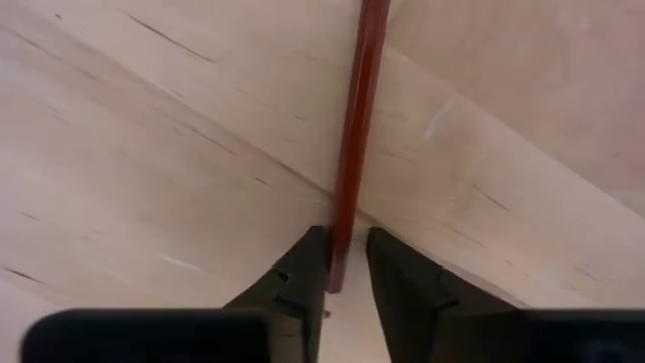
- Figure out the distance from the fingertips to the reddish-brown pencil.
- Distance from the fingertips to the reddish-brown pencil: 1.7 in.
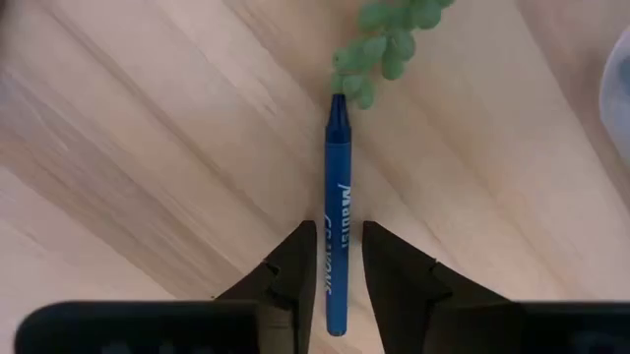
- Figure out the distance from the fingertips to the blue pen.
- Distance from the fingertips to the blue pen: 0.6 in.
